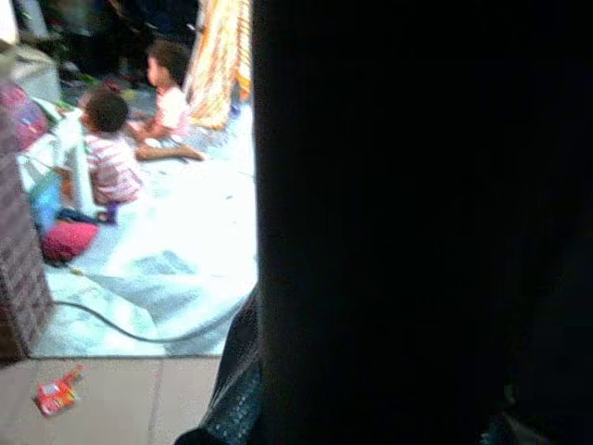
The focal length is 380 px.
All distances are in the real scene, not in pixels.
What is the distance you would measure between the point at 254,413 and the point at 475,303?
4.4cm

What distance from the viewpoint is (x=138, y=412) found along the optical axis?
34.51 inches

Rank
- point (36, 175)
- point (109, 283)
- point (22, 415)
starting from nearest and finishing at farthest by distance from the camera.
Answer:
point (22, 415), point (36, 175), point (109, 283)

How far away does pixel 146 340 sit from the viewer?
1033mm

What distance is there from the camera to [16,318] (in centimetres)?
87.2

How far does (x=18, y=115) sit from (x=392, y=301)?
1171 mm

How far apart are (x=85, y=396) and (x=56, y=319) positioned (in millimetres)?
268

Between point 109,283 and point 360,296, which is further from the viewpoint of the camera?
point 109,283

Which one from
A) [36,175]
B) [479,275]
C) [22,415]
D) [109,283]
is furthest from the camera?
[109,283]

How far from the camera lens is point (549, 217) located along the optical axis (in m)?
0.056

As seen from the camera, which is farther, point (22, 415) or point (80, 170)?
point (80, 170)

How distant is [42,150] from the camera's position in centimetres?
102.9

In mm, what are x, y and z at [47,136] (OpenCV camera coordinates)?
(-692, -227, 1057)

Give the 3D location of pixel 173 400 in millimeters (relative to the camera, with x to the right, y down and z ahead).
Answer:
(-294, 440, 912)

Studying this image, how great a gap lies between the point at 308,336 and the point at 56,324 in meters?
1.189

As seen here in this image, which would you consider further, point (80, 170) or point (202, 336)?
point (80, 170)

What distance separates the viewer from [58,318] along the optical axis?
3.423 ft

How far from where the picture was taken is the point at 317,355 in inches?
2.75

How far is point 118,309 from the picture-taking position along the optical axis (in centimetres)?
110.4

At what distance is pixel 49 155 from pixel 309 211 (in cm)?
123.8

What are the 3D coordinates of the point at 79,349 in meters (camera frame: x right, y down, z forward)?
(-0.561, 0.340, 0.980)

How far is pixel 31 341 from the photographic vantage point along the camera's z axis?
0.947 meters
